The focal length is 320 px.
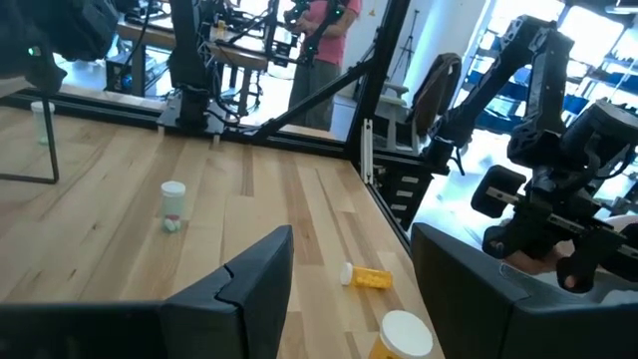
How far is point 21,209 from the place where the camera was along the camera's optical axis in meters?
0.376

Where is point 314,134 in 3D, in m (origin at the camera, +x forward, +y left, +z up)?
(0.841, 0.020, 0.126)

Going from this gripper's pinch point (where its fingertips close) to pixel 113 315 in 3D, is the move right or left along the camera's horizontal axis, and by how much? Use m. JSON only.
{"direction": "left", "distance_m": 0.033}

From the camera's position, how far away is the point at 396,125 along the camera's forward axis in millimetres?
2323

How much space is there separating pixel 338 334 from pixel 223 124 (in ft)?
1.739

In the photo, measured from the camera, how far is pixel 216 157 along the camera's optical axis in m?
0.626

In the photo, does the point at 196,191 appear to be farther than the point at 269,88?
No

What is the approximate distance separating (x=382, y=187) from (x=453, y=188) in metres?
2.670

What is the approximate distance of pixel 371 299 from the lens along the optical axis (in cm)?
39.6

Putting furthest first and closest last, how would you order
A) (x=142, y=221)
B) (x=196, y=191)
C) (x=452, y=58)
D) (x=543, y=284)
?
(x=452, y=58)
(x=196, y=191)
(x=142, y=221)
(x=543, y=284)

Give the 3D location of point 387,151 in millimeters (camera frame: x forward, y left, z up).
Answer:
(851, -171, 83)

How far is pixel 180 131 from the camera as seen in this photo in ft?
2.161

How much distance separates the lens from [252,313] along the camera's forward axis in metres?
0.064

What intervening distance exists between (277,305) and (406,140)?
236.0 cm

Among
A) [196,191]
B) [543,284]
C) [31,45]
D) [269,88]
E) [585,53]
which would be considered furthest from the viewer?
[585,53]

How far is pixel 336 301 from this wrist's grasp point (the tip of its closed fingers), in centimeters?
29.6

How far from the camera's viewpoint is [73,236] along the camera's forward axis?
0.360 m

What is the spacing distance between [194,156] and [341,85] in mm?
337

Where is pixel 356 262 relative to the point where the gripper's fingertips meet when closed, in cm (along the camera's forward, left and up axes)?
(34.2, -3.7, -9.3)

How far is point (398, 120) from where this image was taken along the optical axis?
232.7cm

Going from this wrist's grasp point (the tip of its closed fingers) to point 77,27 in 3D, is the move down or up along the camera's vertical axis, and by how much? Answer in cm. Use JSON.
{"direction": "up", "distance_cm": 15.6}

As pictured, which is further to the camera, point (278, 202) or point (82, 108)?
point (82, 108)

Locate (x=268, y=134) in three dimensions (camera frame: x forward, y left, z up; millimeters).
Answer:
(726, 121, 109)

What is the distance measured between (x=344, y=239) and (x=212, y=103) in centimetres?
47.1

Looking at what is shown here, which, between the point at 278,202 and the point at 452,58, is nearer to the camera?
the point at 278,202

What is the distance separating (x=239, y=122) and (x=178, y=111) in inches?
5.16

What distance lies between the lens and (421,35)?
3865 millimetres
